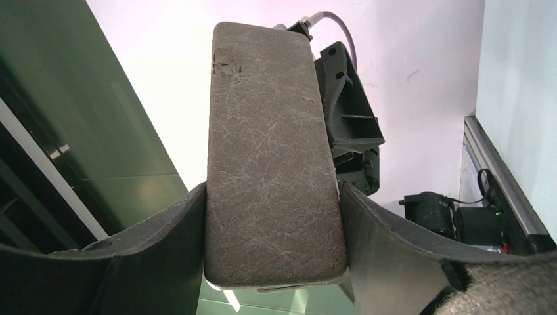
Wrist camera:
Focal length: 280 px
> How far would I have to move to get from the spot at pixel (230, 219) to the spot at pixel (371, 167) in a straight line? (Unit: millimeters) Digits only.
293
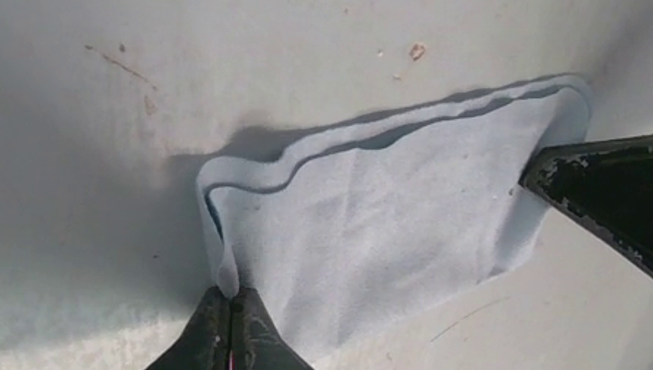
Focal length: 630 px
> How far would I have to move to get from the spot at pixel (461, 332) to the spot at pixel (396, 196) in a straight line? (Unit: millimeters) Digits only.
85
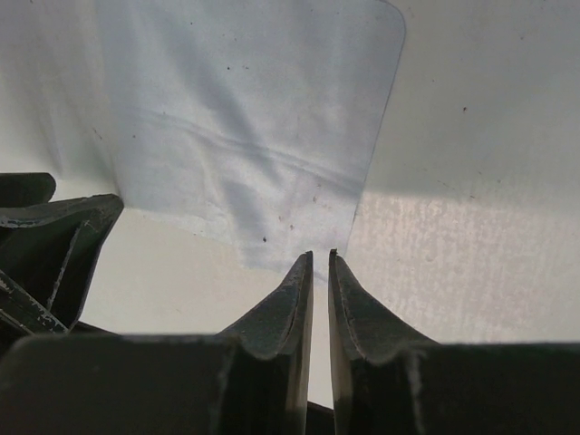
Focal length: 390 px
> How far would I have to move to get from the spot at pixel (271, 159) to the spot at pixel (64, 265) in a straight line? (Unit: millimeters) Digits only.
110
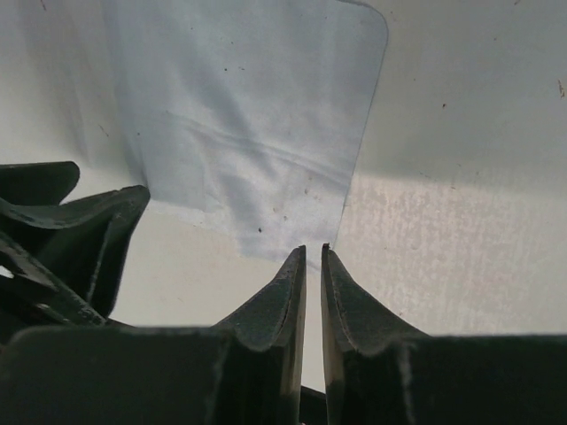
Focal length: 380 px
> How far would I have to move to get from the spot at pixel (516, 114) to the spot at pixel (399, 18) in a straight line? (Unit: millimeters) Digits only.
56
